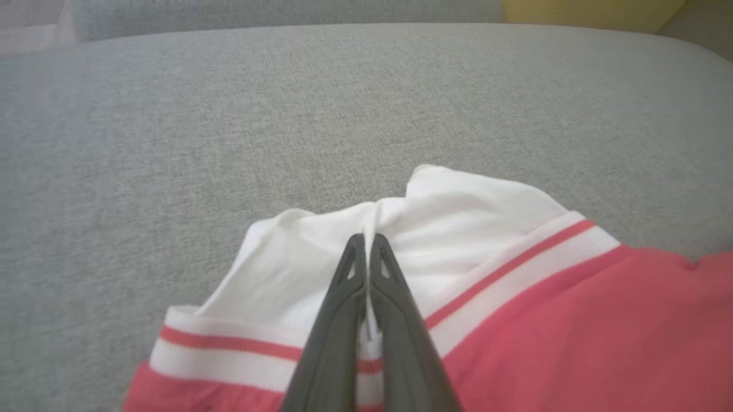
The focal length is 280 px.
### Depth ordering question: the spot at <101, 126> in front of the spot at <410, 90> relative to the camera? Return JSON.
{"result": true}

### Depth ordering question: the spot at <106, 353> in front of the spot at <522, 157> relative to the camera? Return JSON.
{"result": true}

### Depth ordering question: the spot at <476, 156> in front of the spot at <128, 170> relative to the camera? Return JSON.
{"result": false}

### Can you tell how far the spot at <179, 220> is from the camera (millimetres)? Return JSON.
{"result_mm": 105}

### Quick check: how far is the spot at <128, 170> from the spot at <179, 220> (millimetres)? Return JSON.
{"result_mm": 35}

